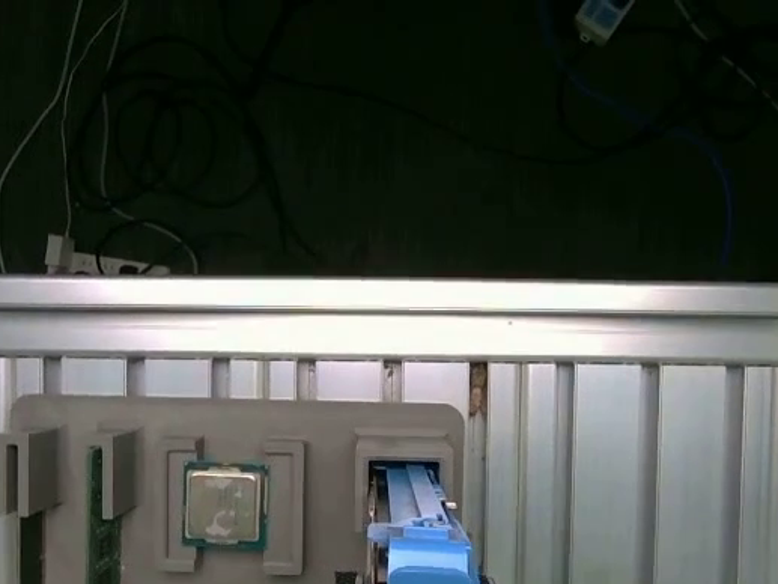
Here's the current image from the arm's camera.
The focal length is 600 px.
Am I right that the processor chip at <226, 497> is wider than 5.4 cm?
No.
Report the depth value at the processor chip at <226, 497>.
25.6 cm.
